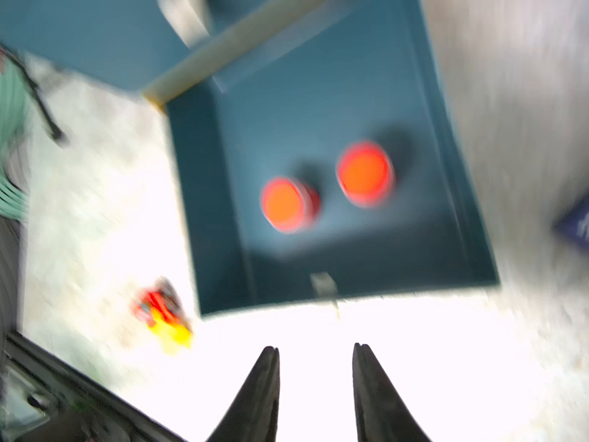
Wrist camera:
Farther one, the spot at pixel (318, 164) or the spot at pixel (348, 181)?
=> spot at pixel (318, 164)
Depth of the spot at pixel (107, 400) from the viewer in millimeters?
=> 343
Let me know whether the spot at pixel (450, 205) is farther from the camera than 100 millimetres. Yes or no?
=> yes
